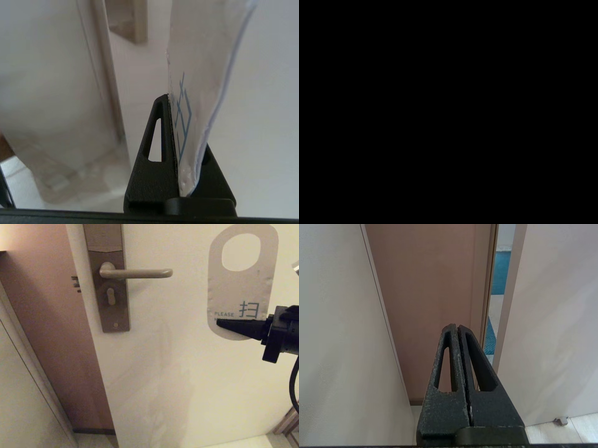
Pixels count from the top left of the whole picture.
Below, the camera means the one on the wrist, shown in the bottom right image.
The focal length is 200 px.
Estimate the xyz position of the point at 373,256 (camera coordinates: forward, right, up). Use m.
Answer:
(0.526, -0.197, 0.212)

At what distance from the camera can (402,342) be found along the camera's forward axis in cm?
72.1

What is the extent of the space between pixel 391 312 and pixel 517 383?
0.495 meters

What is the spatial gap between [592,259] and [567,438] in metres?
0.739

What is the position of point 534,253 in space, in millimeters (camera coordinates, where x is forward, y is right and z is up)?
(452, 188, 180)

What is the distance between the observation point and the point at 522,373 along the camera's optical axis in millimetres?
689

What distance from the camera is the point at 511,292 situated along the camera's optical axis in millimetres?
512

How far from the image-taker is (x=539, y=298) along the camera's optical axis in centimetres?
52.2

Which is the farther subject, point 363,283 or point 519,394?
point 519,394

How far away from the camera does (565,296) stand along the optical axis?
1.733 feet

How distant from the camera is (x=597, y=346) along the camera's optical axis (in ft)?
2.183

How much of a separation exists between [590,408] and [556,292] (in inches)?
27.32

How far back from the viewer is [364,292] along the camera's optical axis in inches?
17.76

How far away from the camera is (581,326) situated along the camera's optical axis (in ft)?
1.967

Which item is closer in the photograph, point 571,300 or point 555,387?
point 571,300

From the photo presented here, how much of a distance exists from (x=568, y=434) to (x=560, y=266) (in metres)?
0.740

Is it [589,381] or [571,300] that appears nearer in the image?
[571,300]

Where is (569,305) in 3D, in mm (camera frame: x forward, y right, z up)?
(546, 318, 81)

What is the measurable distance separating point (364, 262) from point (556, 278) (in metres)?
0.457

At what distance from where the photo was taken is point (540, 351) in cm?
63.9

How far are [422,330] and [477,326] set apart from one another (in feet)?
0.621
